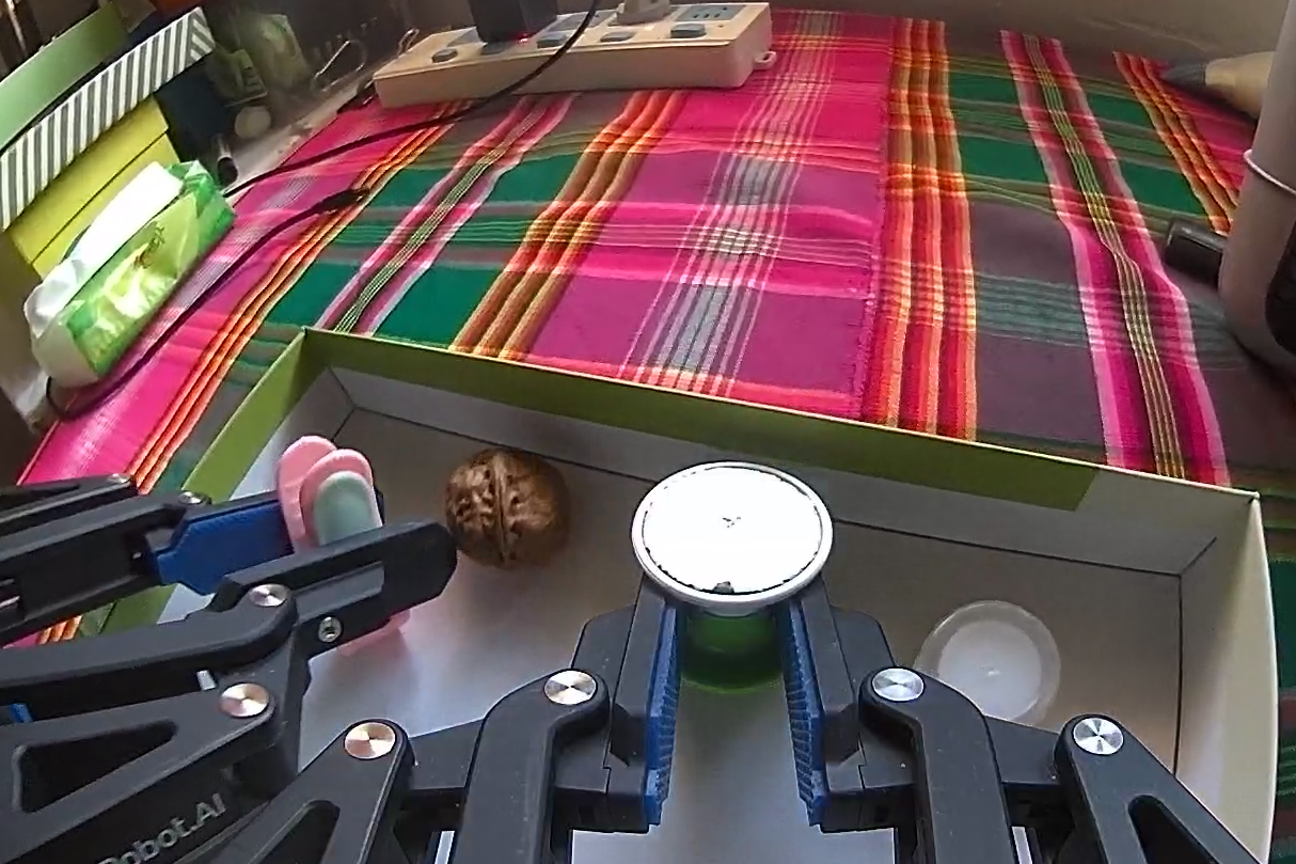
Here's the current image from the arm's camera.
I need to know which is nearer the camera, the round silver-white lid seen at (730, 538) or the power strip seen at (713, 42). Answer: The round silver-white lid
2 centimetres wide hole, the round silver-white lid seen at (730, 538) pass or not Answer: No
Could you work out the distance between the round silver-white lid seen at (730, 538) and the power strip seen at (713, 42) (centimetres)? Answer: About 26.8 centimetres
